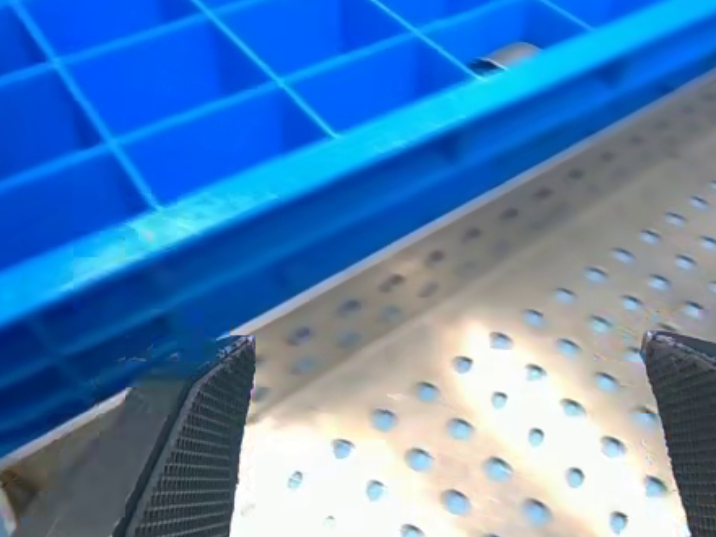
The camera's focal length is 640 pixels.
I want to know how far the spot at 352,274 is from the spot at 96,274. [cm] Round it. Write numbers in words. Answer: Eight centimetres.
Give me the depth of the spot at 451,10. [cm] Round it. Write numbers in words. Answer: Thirty-one centimetres.
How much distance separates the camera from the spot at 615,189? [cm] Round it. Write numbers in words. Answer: Twenty-four centimetres.
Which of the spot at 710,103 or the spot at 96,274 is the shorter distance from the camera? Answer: The spot at 96,274.
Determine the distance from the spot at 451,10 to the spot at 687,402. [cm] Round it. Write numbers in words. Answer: Twenty-six centimetres.
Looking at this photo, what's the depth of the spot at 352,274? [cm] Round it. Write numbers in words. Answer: Twenty-one centimetres.
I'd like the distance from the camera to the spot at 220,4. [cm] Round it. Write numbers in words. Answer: Thirty-one centimetres.
